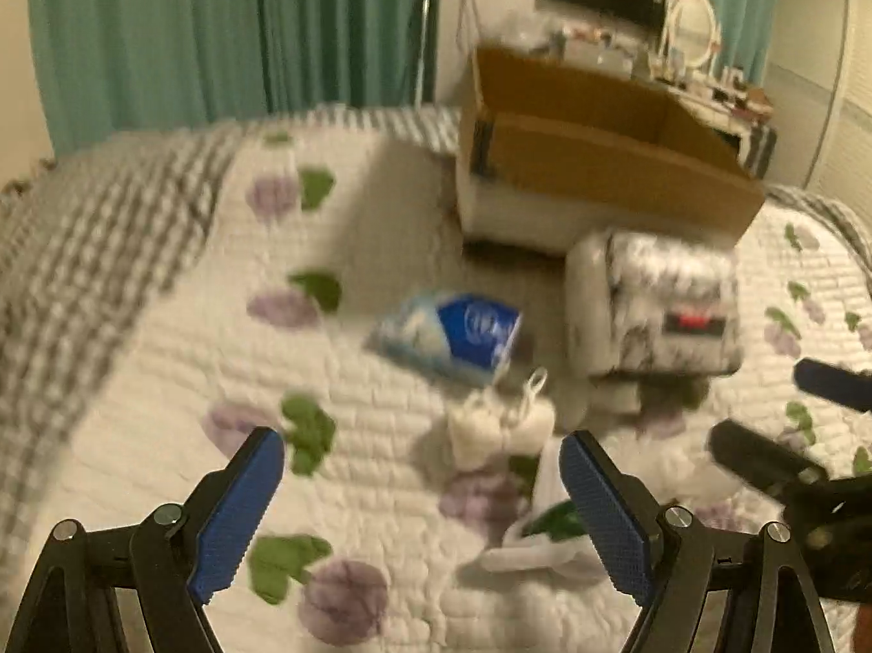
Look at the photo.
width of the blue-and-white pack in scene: 5.0 cm.
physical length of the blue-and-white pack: 7.4 cm.
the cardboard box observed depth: 19.3 cm.
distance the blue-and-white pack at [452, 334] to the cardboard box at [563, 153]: 11.9 cm.
